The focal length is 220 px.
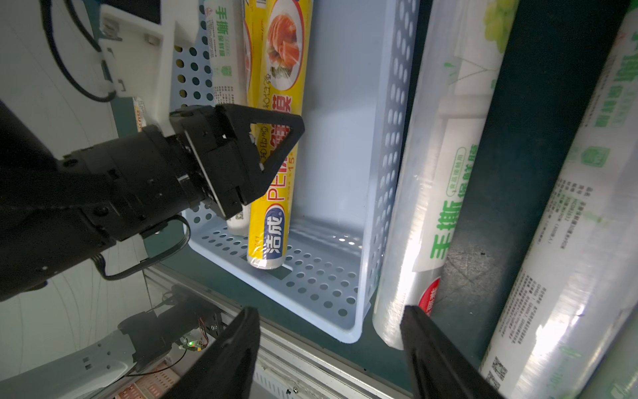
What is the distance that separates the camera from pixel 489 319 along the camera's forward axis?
19.7cm

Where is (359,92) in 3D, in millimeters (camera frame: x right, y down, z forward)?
(38, -94, 217)

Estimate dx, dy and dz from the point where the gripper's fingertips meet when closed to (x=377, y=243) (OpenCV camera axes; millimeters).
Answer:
(39, -17, 80)

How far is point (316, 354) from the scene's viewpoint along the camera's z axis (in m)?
0.32

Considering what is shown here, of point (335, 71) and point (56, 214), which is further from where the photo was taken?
point (335, 71)

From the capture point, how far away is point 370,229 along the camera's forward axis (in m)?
0.15

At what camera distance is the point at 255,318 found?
0.09m

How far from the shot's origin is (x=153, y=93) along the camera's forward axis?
0.14m

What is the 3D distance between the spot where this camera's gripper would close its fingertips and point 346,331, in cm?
9.6

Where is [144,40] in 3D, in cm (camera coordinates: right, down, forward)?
(-10.3, -8.5, 13.0)

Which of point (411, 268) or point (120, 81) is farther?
point (411, 268)

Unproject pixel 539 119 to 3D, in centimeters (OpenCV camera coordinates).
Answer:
(15.4, -5.1, 15.7)

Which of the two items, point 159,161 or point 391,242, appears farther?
point 391,242

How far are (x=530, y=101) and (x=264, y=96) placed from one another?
210 millimetres

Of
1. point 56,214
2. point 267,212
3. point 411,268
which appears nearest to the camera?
point 56,214

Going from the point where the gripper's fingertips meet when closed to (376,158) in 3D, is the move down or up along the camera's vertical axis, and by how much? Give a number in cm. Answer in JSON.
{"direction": "up", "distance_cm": 7.4}

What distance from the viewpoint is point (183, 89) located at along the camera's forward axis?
25.8 cm

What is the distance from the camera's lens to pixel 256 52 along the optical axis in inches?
8.57

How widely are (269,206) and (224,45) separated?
0.17 m

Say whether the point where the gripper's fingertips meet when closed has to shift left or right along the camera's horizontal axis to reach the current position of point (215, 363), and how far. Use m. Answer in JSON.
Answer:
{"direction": "left", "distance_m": 0.037}

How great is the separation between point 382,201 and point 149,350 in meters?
0.50

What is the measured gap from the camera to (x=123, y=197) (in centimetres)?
13.0

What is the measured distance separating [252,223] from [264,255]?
0.03 m

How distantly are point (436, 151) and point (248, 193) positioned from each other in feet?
0.45

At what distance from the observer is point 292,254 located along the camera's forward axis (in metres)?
0.26

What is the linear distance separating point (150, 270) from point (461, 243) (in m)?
0.75

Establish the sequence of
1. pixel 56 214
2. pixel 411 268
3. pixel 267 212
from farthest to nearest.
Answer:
pixel 267 212
pixel 411 268
pixel 56 214
